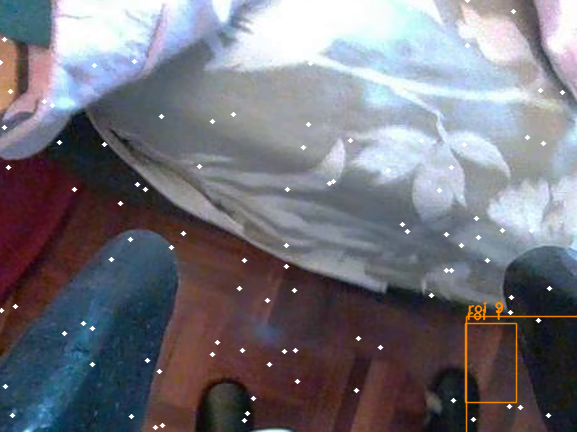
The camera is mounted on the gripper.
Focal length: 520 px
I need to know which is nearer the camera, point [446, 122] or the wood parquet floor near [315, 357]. point [446, 122]
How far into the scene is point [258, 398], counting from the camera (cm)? approximately 64.5 cm
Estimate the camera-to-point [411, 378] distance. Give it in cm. approximately 66.6 cm
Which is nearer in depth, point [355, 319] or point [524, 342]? point [524, 342]
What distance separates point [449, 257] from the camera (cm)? approximately 36.8 cm
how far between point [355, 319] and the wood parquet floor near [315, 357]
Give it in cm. approximately 7.0 cm
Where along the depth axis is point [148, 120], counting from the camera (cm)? approximately 28.6 cm
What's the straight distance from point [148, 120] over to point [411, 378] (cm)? approximately 52.2 cm
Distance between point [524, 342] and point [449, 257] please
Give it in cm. approximately 28.4 cm
